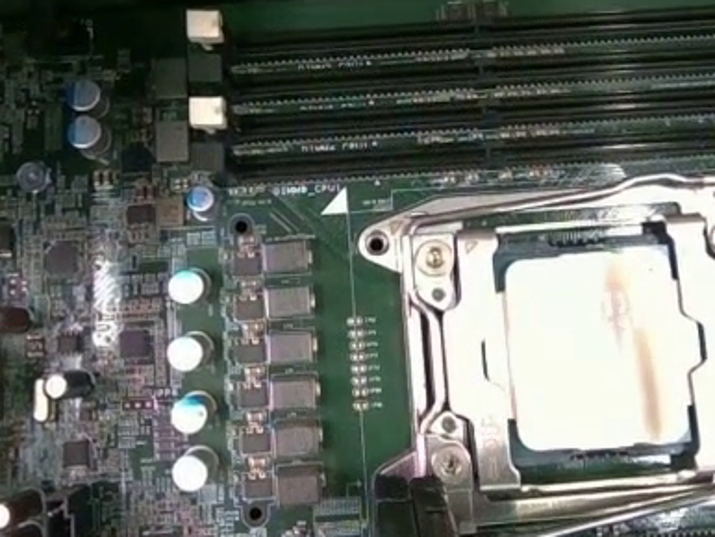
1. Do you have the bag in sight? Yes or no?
No.
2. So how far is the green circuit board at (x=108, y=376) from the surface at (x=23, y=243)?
0.038m.
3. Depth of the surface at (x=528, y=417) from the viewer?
0.165m.
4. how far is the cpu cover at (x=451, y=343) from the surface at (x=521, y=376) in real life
0.017m.
